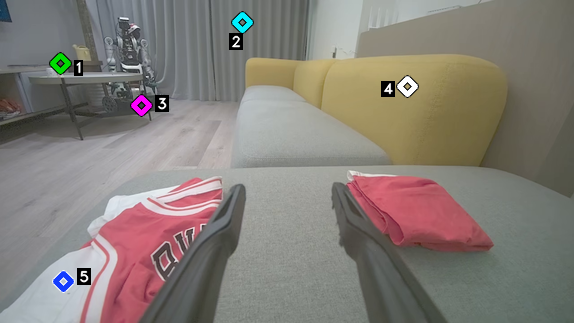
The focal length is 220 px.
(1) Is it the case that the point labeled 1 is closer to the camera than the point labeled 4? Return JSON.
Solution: {"result": false}
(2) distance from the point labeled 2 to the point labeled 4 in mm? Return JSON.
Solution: {"result_mm": 3110}
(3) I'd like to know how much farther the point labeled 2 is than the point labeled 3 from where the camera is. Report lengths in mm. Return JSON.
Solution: {"result_mm": 811}
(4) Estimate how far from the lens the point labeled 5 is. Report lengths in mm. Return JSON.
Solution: {"result_mm": 216}
